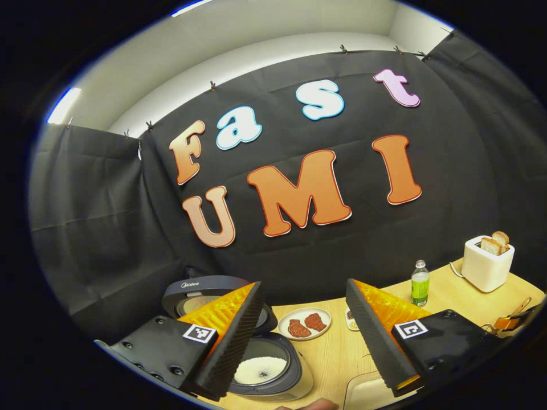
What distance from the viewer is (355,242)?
0.607m

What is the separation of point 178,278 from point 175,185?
0.611m

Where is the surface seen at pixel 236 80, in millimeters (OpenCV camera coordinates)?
(-227, -749, 747)

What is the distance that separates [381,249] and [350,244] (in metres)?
0.127

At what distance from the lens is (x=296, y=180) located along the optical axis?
25.86 inches

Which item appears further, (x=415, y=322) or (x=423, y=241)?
(x=423, y=241)

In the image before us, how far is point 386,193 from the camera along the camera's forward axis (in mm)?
556

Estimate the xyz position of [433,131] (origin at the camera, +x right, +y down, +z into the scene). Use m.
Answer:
(0.615, -0.343, 0.450)

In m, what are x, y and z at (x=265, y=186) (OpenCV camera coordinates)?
(-0.033, -0.081, 0.701)

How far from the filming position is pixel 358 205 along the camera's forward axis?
59.3 cm

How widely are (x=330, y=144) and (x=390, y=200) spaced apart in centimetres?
31.7

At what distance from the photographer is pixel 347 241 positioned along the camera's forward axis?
0.618m

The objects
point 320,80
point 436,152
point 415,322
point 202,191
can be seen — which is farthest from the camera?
point 202,191

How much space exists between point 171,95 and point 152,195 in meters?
0.845

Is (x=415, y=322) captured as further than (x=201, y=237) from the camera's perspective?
No

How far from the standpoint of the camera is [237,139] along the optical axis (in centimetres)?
75.0

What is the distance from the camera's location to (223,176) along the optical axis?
0.783 m

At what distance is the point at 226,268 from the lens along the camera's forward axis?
84.1 centimetres

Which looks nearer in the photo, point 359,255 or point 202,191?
point 359,255

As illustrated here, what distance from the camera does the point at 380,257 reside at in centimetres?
57.5

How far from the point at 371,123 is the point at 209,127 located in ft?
2.432

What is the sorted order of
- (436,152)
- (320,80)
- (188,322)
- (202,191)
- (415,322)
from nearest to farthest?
(415,322) → (188,322) → (436,152) → (320,80) → (202,191)

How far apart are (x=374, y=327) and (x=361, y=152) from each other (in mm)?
636
